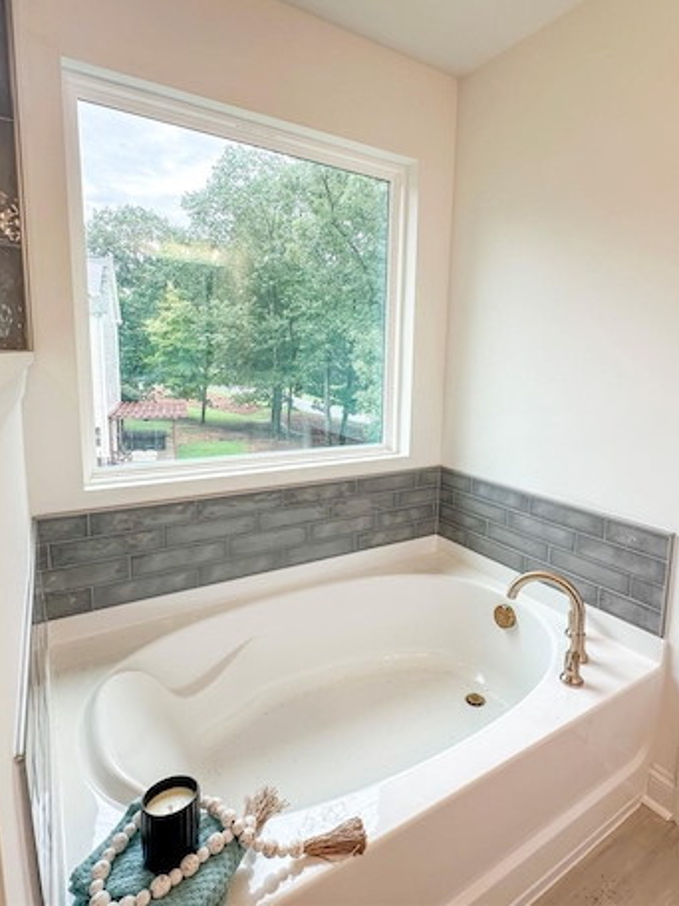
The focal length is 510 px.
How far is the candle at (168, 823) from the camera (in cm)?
86.0
